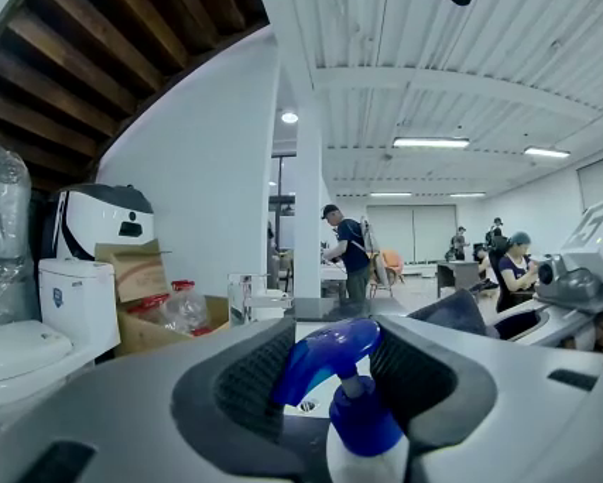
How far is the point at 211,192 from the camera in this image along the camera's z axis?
50.89 inches

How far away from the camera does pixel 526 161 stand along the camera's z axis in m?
2.740

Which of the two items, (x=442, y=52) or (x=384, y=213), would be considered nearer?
(x=442, y=52)

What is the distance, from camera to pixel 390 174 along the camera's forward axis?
401.1 cm

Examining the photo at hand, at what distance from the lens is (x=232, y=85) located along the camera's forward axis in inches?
52.02

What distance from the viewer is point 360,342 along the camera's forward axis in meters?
0.082

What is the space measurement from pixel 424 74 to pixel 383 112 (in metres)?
0.877

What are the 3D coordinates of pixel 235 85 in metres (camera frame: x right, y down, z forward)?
(-0.525, -1.131, 1.319)

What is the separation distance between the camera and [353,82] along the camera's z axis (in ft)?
5.697

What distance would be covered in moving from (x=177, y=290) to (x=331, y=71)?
2.314 metres

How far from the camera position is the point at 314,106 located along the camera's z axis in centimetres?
209.6

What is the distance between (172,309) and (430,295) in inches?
173.26

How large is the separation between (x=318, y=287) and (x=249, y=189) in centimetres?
118.3

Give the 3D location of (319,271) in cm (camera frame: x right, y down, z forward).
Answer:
(17.4, 29.7, 206.7)

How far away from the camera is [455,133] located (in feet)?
8.636

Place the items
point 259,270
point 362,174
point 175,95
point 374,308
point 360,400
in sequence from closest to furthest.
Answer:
point 360,400
point 374,308
point 259,270
point 175,95
point 362,174

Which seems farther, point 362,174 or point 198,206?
point 362,174

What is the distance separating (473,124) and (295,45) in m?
2.890

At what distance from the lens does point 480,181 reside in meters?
3.534

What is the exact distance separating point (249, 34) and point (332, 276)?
2540 millimetres

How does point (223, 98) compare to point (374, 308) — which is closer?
point (374, 308)

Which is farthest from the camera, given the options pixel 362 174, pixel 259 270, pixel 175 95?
pixel 362 174

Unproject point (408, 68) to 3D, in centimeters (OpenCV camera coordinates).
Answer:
(106.6, -177.4, 159.0)
